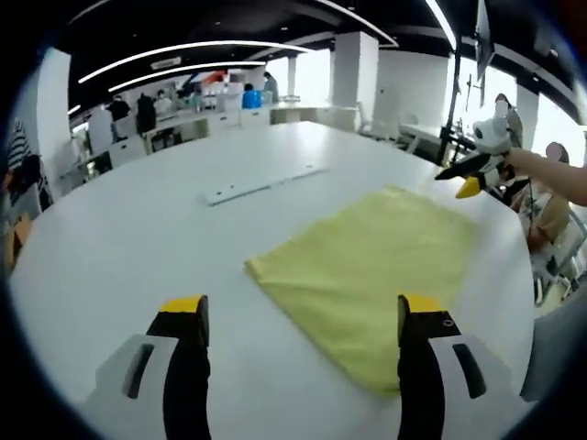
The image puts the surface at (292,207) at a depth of three hundred twenty-one millimetres.
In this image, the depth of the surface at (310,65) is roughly four thousand one hundred seventy-seven millimetres.
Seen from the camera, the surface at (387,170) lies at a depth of four hundred eighty-six millimetres.
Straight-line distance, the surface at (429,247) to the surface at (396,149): five hundred sixty-nine millimetres.
